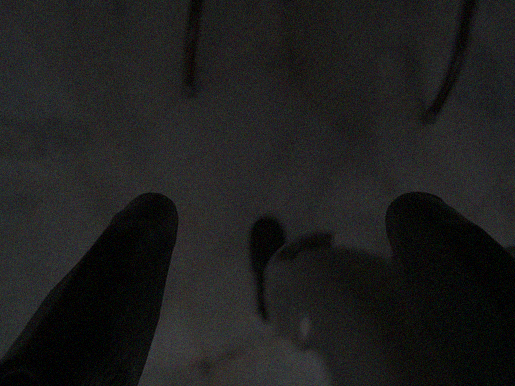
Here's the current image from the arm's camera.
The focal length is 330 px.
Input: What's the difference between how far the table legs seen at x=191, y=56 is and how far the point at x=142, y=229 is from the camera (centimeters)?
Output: 44.2
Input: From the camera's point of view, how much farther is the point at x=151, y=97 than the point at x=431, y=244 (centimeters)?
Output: 49.8
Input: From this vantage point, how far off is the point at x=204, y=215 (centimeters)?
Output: 58.3
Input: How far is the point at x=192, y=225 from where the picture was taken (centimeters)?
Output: 58.1
